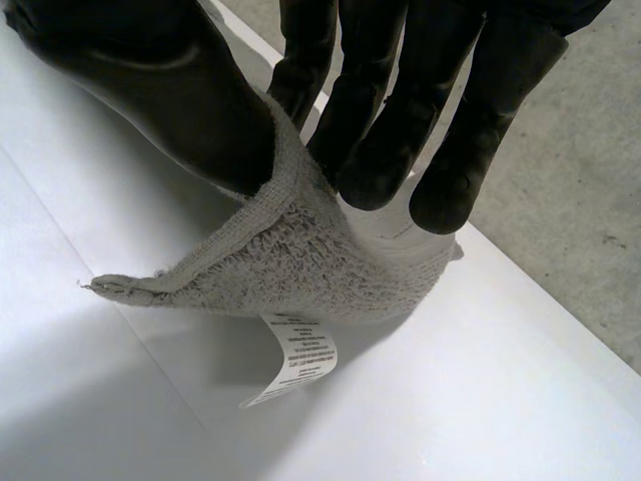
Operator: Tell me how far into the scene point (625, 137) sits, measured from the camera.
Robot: 48.9 centimeters
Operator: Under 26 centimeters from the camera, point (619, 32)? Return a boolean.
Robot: false
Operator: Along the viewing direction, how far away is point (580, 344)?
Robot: 49.3 centimeters
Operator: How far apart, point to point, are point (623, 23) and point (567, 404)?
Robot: 44.8 centimeters
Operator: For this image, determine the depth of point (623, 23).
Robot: 47.2 centimeters
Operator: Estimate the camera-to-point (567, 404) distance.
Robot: 37.7 centimeters
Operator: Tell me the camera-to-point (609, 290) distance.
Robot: 52.7 centimeters
